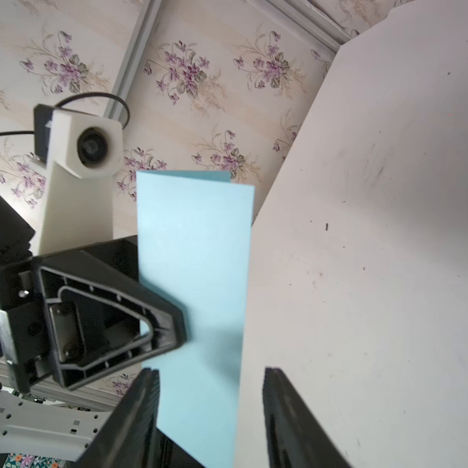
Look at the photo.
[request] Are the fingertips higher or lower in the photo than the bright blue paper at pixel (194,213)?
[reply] Lower.
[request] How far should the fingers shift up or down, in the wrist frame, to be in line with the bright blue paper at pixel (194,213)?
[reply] Up: 4.7 cm.
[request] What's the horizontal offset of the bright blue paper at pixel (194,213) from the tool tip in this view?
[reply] Left: 0.6 cm.
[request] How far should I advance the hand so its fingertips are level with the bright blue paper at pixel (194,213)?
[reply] 3.5 cm.
